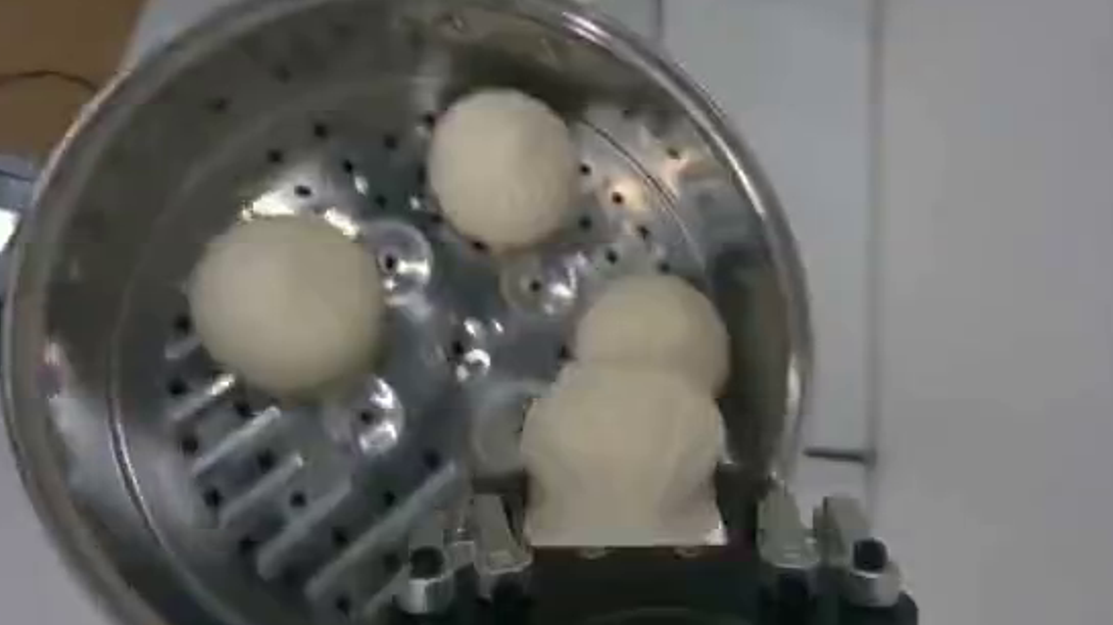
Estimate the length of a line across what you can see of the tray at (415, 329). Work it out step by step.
True size ~ 29.1 cm
Edge pixels: (24, 483), (731, 129)
Size in the image = sqrt((731 - 24)**2 + (483 - 129)**2) = 791 px
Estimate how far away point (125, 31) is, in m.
1.204
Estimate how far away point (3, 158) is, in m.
0.885
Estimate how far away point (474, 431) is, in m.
0.308
